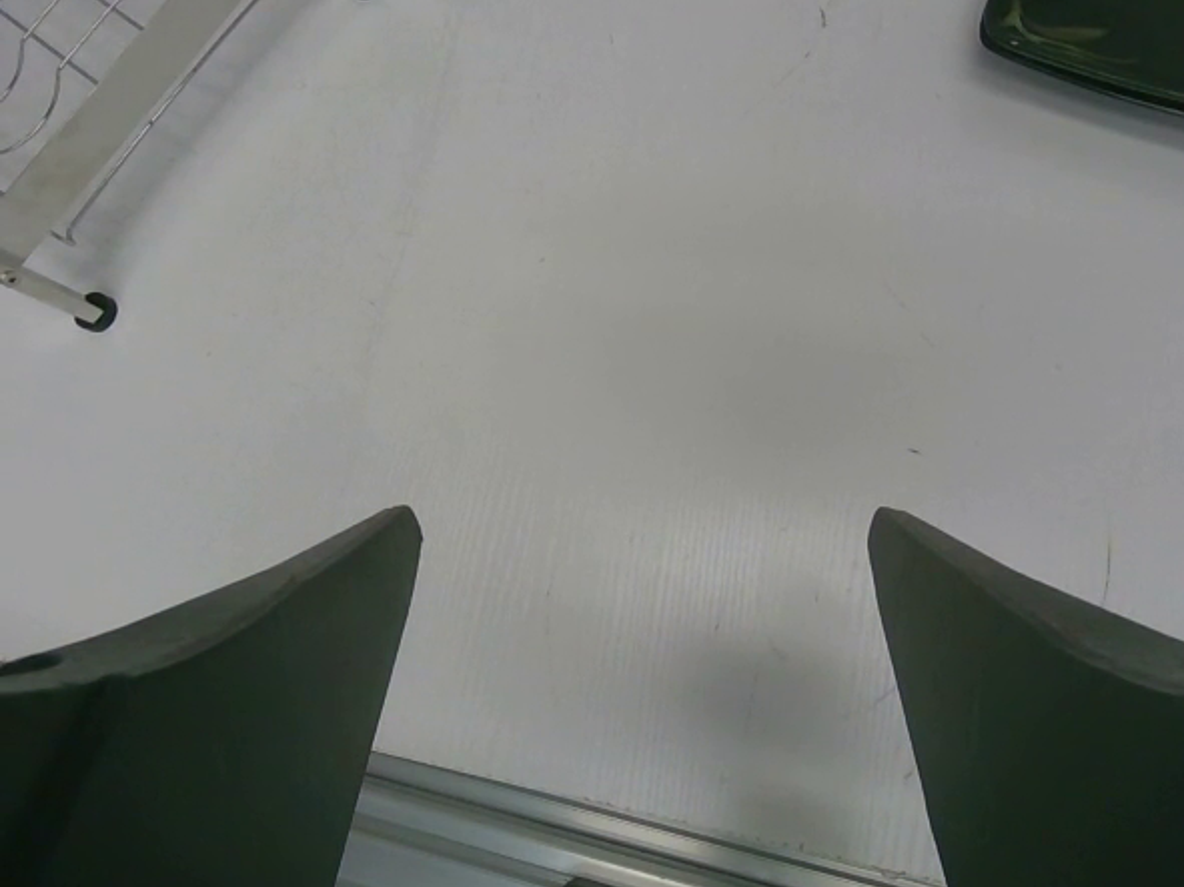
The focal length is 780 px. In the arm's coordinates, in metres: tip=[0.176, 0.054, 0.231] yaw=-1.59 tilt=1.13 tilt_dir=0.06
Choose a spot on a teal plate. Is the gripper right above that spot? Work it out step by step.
Teal plate: at (1172, 29)
Going straight down, the gripper lands at: (721, 590)
Offset right in the picture: about 0.219 m
Offset up in the picture: about 0.255 m
Picture right, in the arm's axes = (cos(yaw), sin(yaw)) = (cos(-1.59), sin(-1.59)) = (-0.019, -1.000)
Picture up, in the arm's axes = (-sin(yaw), cos(yaw)) = (1.000, -0.019)
Move = offset right * picture right + offset up * picture up = 0.219 * (-0.019, -1.000) + 0.255 * (1.000, -0.019) = (0.251, -0.224) m
Goal = tip + move = (0.176, 0.054) + (0.251, -0.224) = (0.427, -0.170) m
Length of the move = sqrt(0.251^2 + (-0.224)^2) = 0.336 m
Lined up (within 0.02 m)? 0.336 >= 0.02, so no
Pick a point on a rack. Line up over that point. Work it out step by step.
Rack: at (73, 147)
Going straight down, the gripper lands at: (721, 590)
Offset right in the picture: about -0.329 m
Offset up in the picture: about 0.227 m
Picture right, in the arm's axes = (cos(yaw), sin(yaw)) = (cos(-1.59), sin(-1.59)) = (-0.019, -1.000)
Picture up, in the arm's axes = (-sin(yaw), cos(yaw)) = (1.000, -0.019)
Move = offset right * picture right + offset up * picture up = -0.329 * (-0.019, -1.000) + 0.227 * (1.000, -0.019) = (0.233, 0.325) m
Goal = tip + move = (0.176, 0.054) + (0.233, 0.325) = (0.409, 0.379) m
Length of the move = sqrt(0.233^2 + 0.325^2) = 0.400 m
Already lined up (within 0.02 m)? 0.400 >= 0.02, so no
